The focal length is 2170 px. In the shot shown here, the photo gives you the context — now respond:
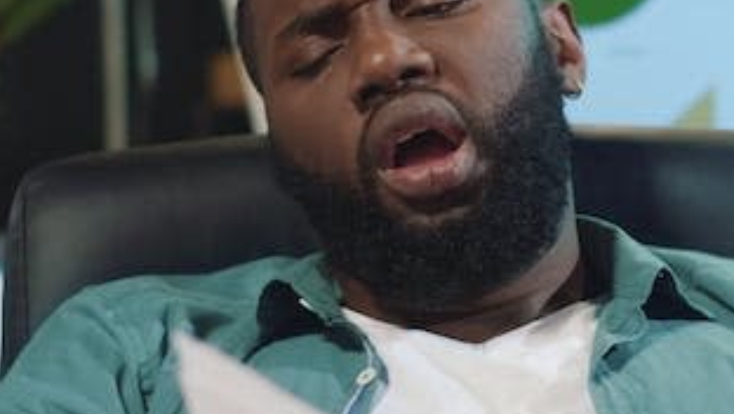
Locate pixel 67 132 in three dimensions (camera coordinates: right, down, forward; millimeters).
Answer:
(-548, -136, 4043)

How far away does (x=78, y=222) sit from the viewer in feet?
5.02

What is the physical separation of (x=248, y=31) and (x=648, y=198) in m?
0.31

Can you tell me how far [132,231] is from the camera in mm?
1533

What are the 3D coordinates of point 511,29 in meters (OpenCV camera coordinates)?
(0.10, -0.12, 1.49)

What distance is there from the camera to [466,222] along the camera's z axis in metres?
1.44

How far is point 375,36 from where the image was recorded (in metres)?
1.43

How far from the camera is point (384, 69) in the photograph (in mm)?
1410

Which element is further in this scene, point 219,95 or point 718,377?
point 219,95

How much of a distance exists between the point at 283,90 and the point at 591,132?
0.26 m

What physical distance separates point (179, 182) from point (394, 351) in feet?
0.69

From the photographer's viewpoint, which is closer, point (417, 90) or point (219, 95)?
point (417, 90)

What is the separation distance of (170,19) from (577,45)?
2464mm

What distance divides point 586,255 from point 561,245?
36 mm

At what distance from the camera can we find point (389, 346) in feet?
4.80

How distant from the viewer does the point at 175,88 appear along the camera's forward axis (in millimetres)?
4061

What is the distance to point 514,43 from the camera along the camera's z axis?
1485 mm

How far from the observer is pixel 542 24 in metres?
1.55

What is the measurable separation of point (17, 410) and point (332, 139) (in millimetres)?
265

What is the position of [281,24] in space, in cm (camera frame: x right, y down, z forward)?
(-6, -12, 149)
